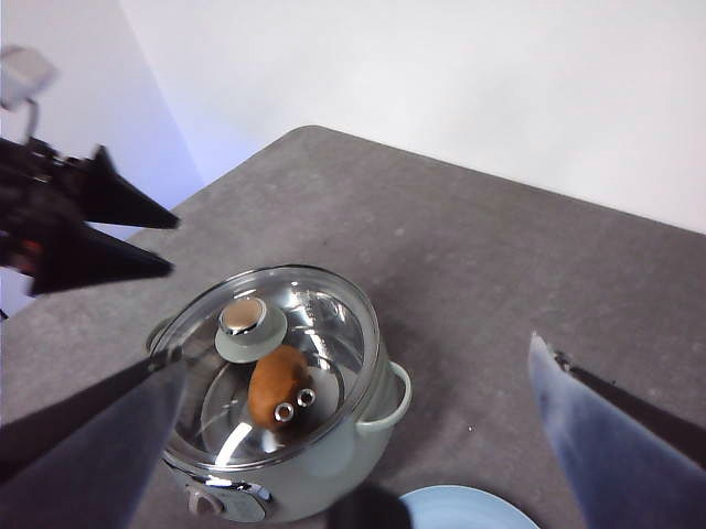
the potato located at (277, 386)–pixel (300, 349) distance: 102 mm
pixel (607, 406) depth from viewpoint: 99 mm
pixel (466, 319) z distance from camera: 650 mm
